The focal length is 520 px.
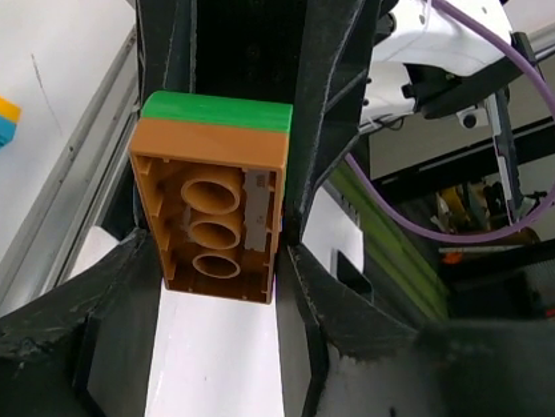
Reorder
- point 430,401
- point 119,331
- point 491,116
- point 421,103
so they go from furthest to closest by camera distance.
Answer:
point 491,116, point 421,103, point 119,331, point 430,401

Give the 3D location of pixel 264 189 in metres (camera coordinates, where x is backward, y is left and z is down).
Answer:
(-0.122, 0.003, -0.004)

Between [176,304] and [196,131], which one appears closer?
[196,131]

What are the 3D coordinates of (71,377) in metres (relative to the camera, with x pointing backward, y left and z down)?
(-0.067, 0.027, 0.022)

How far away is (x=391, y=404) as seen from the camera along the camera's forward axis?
4.8 centimetres

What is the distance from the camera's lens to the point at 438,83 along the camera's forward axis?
0.500 meters

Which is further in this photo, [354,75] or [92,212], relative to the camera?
[92,212]

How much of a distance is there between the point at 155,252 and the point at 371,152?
3.988 m

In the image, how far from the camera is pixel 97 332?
78 millimetres

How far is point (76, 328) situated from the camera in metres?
0.076

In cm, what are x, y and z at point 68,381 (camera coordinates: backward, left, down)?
(-6.6, 2.7, 2.2)

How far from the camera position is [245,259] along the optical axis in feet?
0.483

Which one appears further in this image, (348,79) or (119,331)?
(348,79)

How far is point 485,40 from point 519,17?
37.6cm

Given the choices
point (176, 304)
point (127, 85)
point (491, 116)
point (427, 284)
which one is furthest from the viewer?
point (427, 284)

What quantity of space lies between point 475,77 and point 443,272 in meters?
4.141

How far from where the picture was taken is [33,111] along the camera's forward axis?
539 millimetres

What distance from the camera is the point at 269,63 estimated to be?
7.39 inches

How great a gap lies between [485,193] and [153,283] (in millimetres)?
4650

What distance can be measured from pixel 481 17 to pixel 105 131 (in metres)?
0.436

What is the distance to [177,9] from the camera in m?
0.143

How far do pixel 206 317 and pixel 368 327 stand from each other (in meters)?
0.613

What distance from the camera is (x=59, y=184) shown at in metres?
0.546
